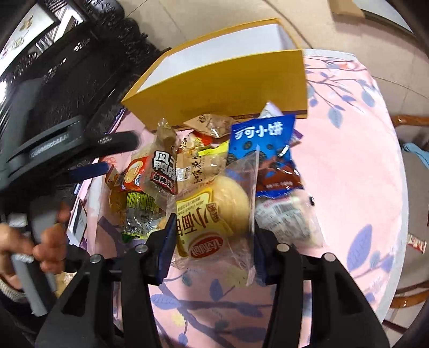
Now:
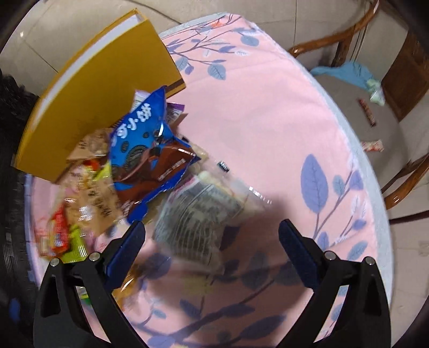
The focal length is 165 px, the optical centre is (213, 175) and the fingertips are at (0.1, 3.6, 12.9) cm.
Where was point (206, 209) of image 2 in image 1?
[289, 225]
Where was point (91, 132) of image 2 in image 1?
[215, 114]
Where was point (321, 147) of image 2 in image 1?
[380, 224]
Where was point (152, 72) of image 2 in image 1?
[287, 92]
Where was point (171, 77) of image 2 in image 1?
[300, 105]
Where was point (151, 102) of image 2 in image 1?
[284, 123]
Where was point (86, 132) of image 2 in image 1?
[209, 110]
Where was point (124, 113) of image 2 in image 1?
[250, 113]
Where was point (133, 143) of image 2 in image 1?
[256, 146]
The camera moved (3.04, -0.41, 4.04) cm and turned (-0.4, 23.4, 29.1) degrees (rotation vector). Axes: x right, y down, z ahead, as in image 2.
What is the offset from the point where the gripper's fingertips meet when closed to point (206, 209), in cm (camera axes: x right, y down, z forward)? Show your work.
In image 1: (289, 225)
Lens distortion: too large to triangulate
Depth by eye ~ 11.4 cm
Right of the camera = (x - centre x) * depth / focal length = (206 - 213) * 11.4 / 165 = -0.5 cm
Down from the camera = (y - centre y) * depth / focal length = (209 - 175) * 11.4 / 165 = 2.3 cm
From the fingertips = (right, down, depth) - fingertips = (-0.5, 2.3, 11.4) - (0.1, 3.6, 12.9) = (-0.6, -1.3, -1.5) cm
Is that point where the fingertips would close? maybe
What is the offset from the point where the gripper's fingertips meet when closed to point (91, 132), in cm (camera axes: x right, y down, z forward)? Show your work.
In image 1: (215, 114)
Lens distortion: too large to triangulate
Depth by eye ~ 18.8 cm
Right of the camera ~ -17.8 cm
Down from the camera ~ -6.2 cm
From the fingertips = (right, down, depth) - fingertips = (-17.8, -6.2, 18.8) - (0.1, 3.6, 12.9) = (-17.9, -9.8, 5.9) cm
Is that point where the fingertips would close? no
